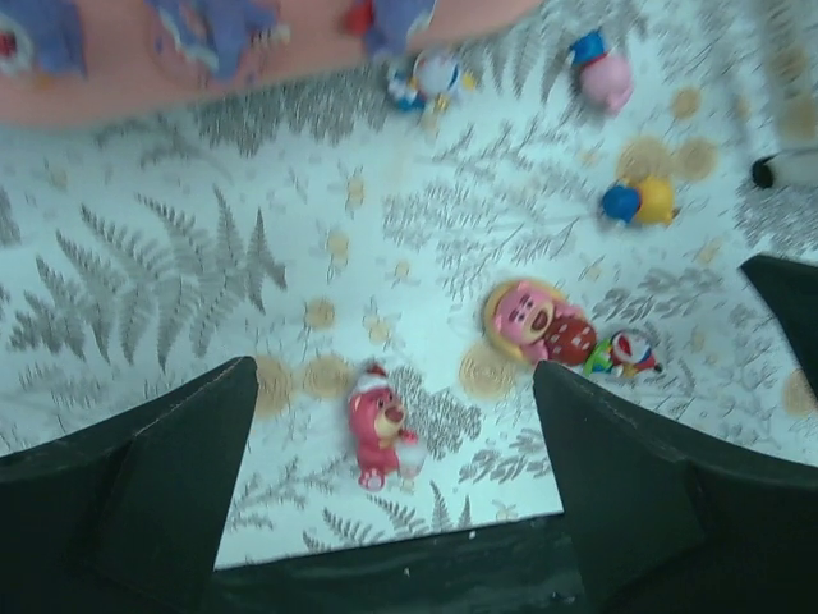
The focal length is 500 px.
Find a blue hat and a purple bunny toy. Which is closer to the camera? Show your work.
Blue hat: at (589, 47), depth ≈ 30.0 cm
Purple bunny toy: at (385, 22), depth ≈ 23.2 cm
Comparison: 23.2 < 30.0
Closer to the camera: purple bunny toy
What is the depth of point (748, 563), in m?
0.061
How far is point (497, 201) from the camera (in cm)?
32.1
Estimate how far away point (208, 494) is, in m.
0.114
